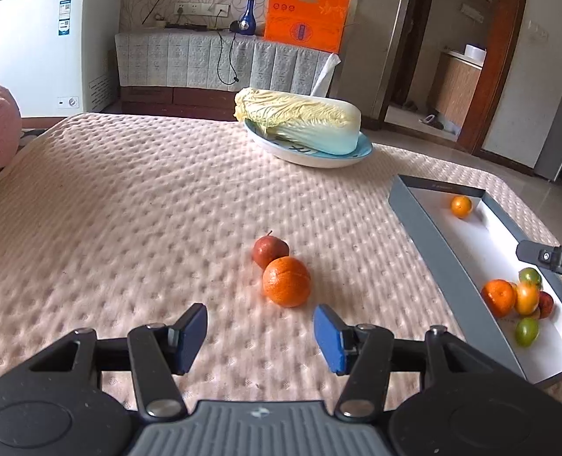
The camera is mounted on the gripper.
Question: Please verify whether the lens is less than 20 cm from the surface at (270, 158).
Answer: Nope.

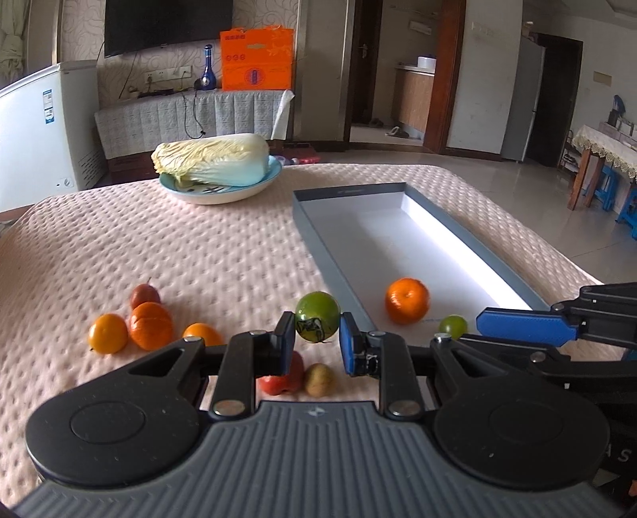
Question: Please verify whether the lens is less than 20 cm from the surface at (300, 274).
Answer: Nope.

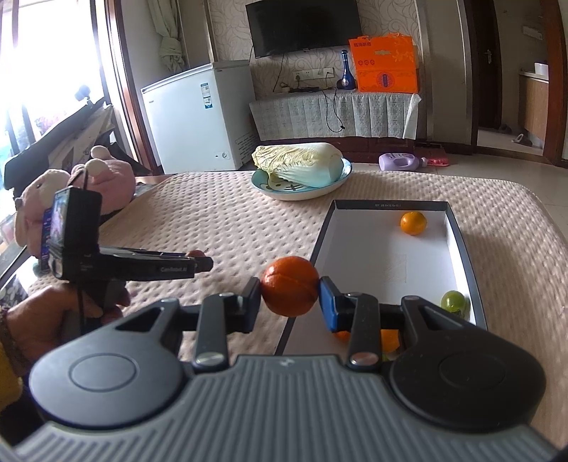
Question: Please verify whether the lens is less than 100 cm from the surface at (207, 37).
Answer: Nope.

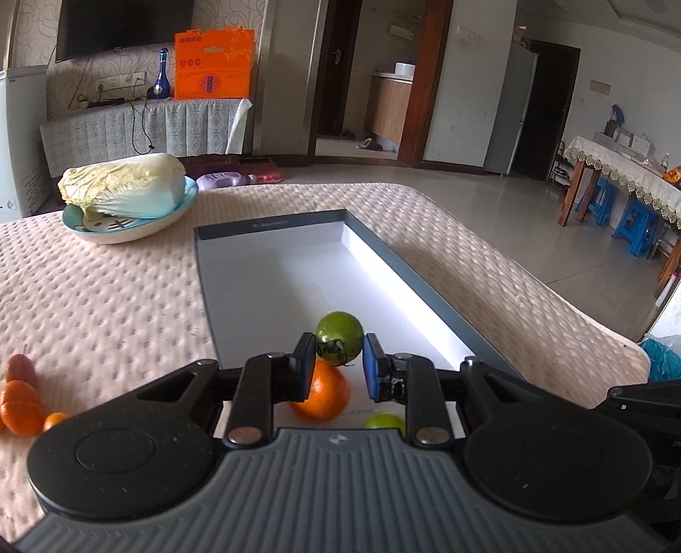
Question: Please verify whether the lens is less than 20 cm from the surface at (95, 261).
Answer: Nope.

